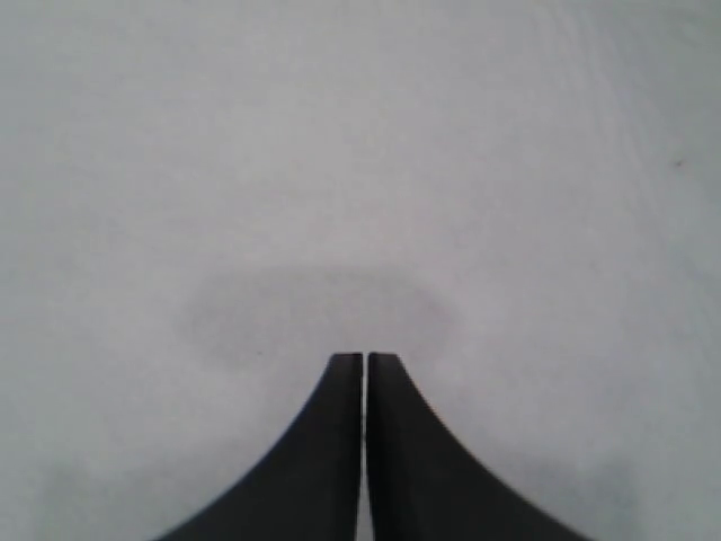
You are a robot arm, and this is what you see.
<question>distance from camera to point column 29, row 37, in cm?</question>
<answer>Around 22.7 cm.</answer>
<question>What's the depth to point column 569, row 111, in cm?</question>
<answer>About 24.0 cm.</answer>
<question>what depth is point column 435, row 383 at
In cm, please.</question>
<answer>It's about 17.6 cm away.</answer>
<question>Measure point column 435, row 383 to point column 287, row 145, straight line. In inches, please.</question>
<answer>approx 4.1 in</answer>
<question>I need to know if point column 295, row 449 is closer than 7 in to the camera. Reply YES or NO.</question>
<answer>YES</answer>
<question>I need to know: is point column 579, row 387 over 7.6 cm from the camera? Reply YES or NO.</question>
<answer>YES</answer>
